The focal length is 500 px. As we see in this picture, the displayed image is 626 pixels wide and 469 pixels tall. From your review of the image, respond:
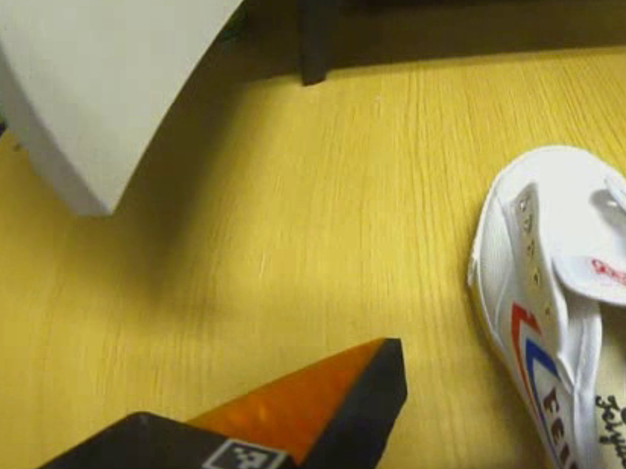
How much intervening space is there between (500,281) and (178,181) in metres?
0.23

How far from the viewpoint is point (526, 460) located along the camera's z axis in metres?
0.17

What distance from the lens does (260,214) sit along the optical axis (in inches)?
11.37

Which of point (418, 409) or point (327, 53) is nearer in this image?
point (418, 409)

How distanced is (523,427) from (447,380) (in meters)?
0.04

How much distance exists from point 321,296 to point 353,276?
2.0 cm

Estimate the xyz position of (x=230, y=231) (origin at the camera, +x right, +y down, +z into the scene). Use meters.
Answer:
(-0.049, 0.000, 0.287)

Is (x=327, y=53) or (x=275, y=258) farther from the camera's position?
(x=327, y=53)

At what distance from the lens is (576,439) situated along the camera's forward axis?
0.14 meters

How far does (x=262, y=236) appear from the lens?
280mm

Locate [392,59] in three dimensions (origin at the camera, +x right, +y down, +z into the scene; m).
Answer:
(0.058, -0.154, 0.353)

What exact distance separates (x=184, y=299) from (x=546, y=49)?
0.33 metres

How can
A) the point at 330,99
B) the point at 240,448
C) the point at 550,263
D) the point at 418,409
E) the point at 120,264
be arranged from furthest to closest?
1. the point at 330,99
2. the point at 120,264
3. the point at 418,409
4. the point at 550,263
5. the point at 240,448

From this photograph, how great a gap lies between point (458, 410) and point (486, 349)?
0.115 ft

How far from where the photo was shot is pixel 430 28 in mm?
372

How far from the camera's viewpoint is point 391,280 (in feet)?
0.79

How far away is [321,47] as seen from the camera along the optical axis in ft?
1.11

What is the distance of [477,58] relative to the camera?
1.083 ft

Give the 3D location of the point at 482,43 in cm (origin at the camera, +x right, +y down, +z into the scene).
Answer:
(13.0, -17.4, 34.2)

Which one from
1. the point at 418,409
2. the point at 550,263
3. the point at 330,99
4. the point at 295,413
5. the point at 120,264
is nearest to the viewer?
the point at 295,413

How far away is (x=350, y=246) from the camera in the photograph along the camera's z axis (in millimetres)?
259

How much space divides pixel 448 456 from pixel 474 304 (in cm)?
8.3

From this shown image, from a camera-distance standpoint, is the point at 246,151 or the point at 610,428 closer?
the point at 610,428
